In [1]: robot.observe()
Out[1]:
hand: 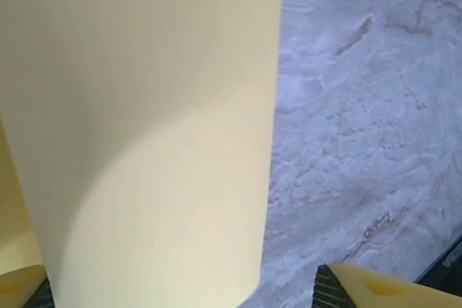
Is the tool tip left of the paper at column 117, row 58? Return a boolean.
False
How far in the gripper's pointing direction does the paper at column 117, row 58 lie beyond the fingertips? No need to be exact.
About 36 mm.
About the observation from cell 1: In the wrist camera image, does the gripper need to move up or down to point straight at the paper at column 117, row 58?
Up.
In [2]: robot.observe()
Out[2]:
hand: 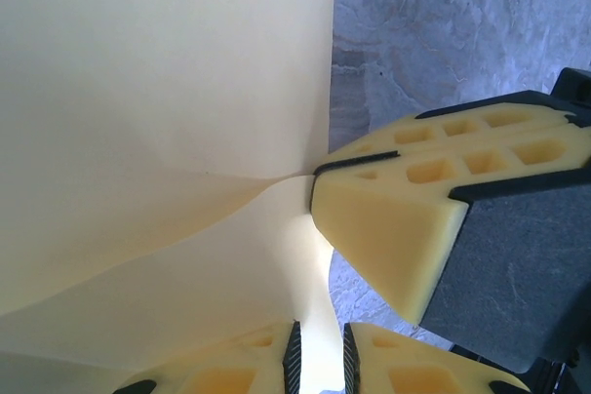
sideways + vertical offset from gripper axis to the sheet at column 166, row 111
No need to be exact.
Left: 28 mm, up: 56 mm.
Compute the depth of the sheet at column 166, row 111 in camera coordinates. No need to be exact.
About 68 mm.
